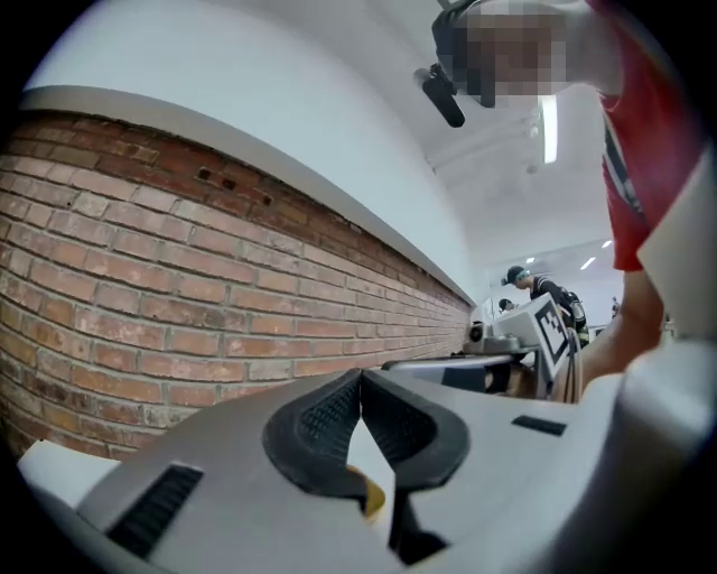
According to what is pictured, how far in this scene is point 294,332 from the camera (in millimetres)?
456

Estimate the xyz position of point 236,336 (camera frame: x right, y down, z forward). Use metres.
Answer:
(-0.295, 0.121, 0.344)

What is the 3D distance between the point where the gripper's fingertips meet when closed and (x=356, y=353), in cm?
54.6

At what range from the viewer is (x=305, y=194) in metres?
0.556

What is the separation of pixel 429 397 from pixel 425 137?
260.5cm

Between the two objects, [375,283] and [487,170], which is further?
[487,170]

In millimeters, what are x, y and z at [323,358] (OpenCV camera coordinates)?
(-119, 229, 510)

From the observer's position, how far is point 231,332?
33.7 centimetres

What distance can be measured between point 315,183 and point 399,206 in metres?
0.460

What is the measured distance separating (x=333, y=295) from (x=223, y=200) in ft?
1.466

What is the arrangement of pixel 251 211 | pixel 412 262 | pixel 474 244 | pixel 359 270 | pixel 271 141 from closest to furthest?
pixel 271 141, pixel 251 211, pixel 359 270, pixel 412 262, pixel 474 244

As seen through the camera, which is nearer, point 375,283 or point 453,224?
point 375,283

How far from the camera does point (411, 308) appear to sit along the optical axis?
996 millimetres

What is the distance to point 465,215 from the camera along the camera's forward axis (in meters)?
2.953

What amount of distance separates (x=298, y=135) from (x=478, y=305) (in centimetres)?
318.4

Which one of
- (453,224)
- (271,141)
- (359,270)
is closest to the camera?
(271,141)

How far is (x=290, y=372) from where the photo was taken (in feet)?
1.392

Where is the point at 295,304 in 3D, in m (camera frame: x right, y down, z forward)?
(-0.190, 0.052, 0.473)

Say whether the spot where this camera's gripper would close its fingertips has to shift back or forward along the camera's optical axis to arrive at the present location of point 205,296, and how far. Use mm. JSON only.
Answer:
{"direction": "forward", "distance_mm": 197}

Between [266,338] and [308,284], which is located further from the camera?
[308,284]

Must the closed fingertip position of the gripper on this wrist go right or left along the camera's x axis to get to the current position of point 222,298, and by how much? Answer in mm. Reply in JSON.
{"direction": "left", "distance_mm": 334}

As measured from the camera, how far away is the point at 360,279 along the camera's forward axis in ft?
2.294

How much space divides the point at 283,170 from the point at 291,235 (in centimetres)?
19.7

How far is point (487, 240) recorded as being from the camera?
2.629 metres

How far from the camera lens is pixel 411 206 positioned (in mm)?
905

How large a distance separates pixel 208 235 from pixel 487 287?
3.578 metres

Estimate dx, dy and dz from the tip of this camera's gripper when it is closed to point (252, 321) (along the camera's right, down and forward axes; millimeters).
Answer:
(-278, 34, 269)
